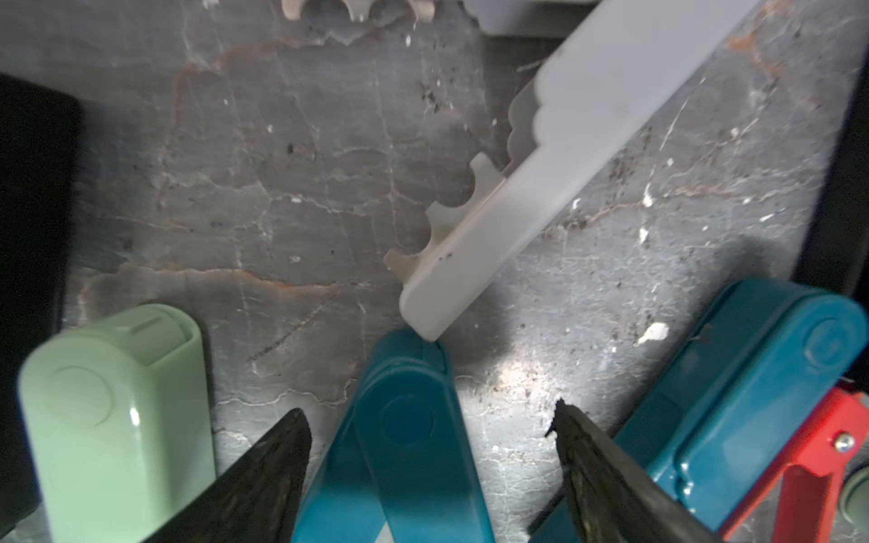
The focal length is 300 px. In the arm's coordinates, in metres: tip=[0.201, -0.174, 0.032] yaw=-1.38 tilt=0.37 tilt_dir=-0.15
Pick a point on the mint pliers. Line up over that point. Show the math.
Mint pliers: at (108, 414)
Where the gripper would land: (426, 391)
Gap right in the image ≈ -0.088 m
Gap up in the image ≈ 0.014 m (measured in the arm's xy plane; from this camera angle, the point appears below the landing spot)
Image right, in the arm's axes = (cos(yaw), sin(yaw)) = (cos(-1.38), sin(-1.38)) = (0.190, -0.982)
Image up, in the arm's axes = (-sin(yaw), cos(yaw)) = (0.982, 0.190)
Move = gap right × image right + gap up × image up = -0.088 × (0.190, -0.982) + 0.014 × (0.982, 0.190) = (-0.003, 0.089) m
Target = tip + move = (0.201, -0.174) + (-0.003, 0.089) = (0.198, -0.085) m
Length of the move = √((-0.003)² + 0.089²) = 0.089 m
Lined up already (within 0.02 m)? 0.089 ≥ 0.02, so no
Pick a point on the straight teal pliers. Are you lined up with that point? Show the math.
Straight teal pliers: at (752, 377)
Where the gripper would land: (426, 391)
Gap right in the image ≈ 0.104 m
Gap up in the image ≈ 0.012 m
Image right, in the arm's axes = (cos(yaw), sin(yaw)) = (cos(-1.38), sin(-1.38)) = (0.190, -0.982)
Image up, in the arm's axes = (-sin(yaw), cos(yaw)) = (0.982, 0.190)
Move = gap right × image right + gap up × image up = 0.104 × (0.190, -0.982) + 0.012 × (0.982, 0.190) = (0.032, -0.100) m
Target = tip + move = (0.201, -0.174) + (0.032, -0.100) = (0.233, -0.274) m
Length of the move = √(0.032² + (-0.100)²) = 0.105 m
Lined up (within 0.02 m)? 0.105 ≥ 0.02, so no
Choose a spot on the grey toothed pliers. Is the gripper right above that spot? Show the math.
Grey toothed pliers: at (541, 188)
Where the gripper would land: (426, 391)
Gap right in the image ≈ 0.030 m
Gap up in the image ≈ 0.070 m
Image right, in the arm's axes = (cos(yaw), sin(yaw)) = (cos(-1.38), sin(-1.38)) = (0.190, -0.982)
Image up, in the arm's axes = (-sin(yaw), cos(yaw)) = (0.982, 0.190)
Move = gap right × image right + gap up × image up = 0.030 × (0.190, -0.982) + 0.070 × (0.982, 0.190) = (0.074, -0.016) m
Target = tip + move = (0.201, -0.174) + (0.074, -0.016) = (0.275, -0.190) m
Length of the move = √(0.074² + (-0.016)²) = 0.076 m
Lined up (within 0.02 m)? 0.076 ≥ 0.02, so no
